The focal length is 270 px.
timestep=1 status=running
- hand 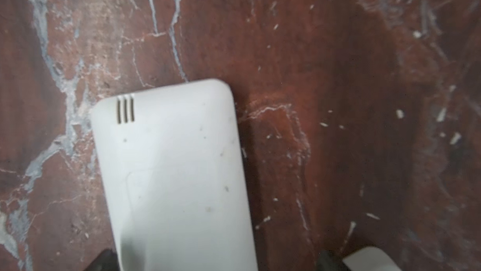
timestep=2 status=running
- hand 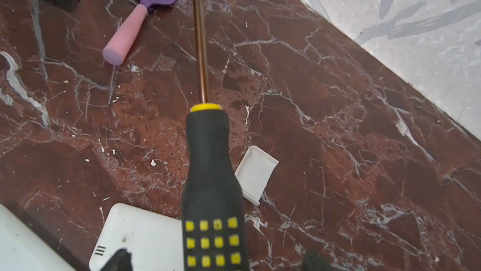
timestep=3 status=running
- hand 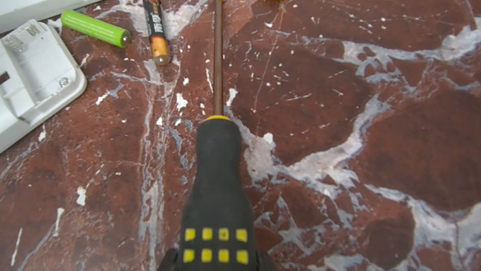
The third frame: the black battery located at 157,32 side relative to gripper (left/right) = left
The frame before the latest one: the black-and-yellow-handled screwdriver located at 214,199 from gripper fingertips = 20mm
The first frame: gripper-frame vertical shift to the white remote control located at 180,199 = up: 16mm
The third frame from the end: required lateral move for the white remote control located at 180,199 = left
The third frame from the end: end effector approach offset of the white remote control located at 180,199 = 12mm
